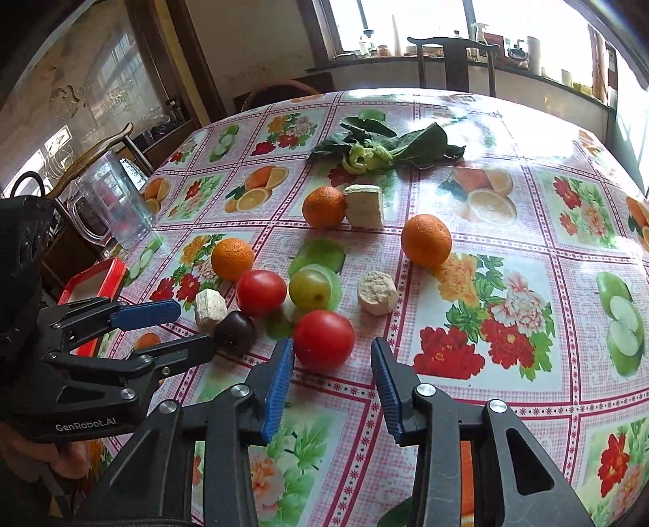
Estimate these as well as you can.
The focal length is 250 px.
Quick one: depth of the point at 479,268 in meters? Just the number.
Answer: 0.149
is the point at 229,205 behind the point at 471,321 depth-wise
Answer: yes
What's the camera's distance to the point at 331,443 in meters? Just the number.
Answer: 0.106
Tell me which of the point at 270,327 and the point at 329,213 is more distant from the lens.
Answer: point at 329,213
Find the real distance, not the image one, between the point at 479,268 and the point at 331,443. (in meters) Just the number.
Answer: 0.142
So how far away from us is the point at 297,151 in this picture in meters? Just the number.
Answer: 0.299
